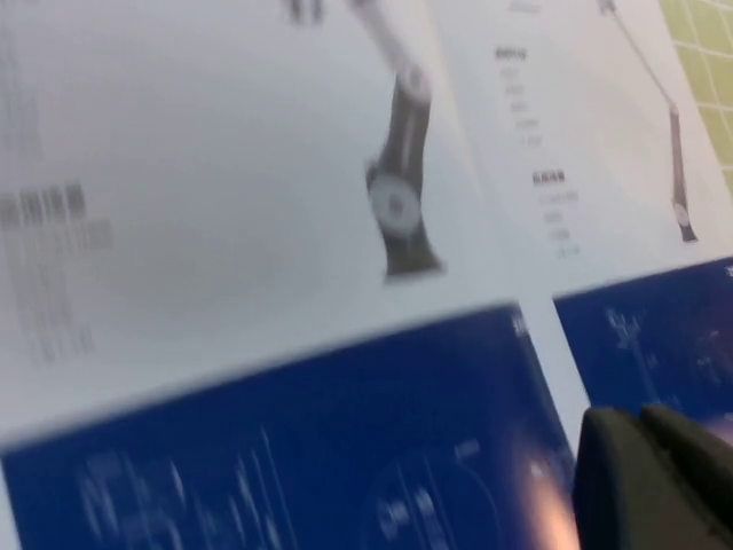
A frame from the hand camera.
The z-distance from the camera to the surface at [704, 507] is 84 mm.
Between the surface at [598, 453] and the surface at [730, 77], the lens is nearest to the surface at [598, 453].
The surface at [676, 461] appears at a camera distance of 92 mm.
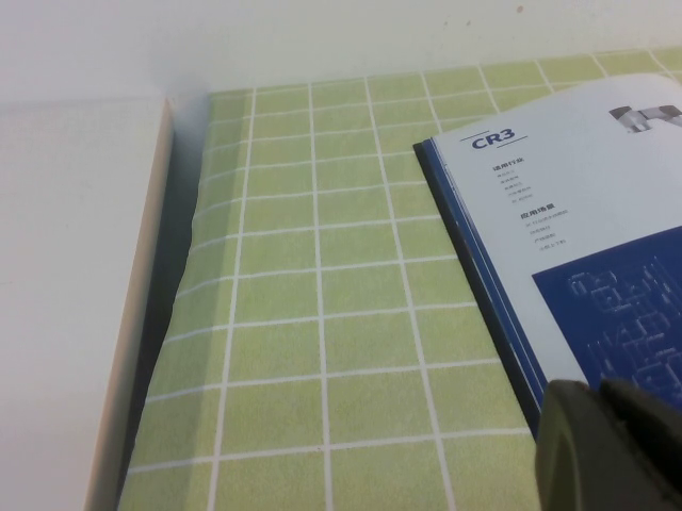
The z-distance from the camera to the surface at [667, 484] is 78 mm.
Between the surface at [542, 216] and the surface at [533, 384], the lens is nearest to the surface at [533, 384].
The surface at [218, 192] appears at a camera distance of 454 mm.
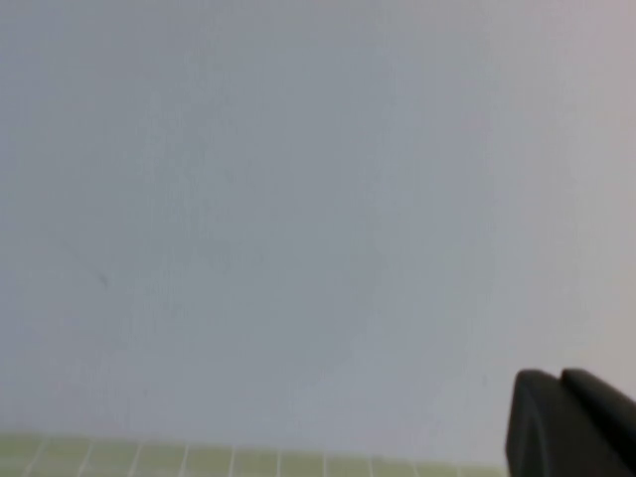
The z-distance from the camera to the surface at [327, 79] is 504 mm.
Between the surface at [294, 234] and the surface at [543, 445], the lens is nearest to the surface at [543, 445].
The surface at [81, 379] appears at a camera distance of 606 mm.
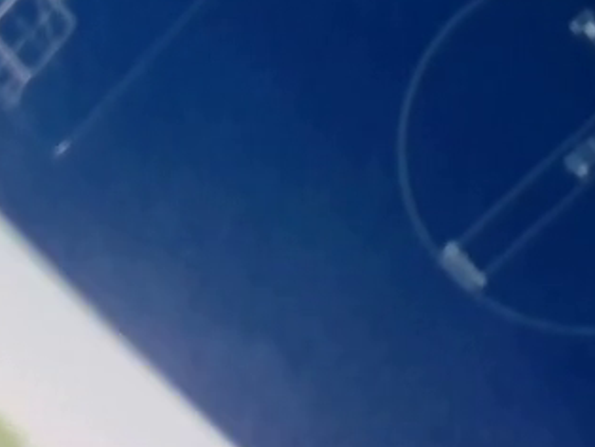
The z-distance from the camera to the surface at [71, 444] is 144 mm.
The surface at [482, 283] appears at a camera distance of 121 mm.
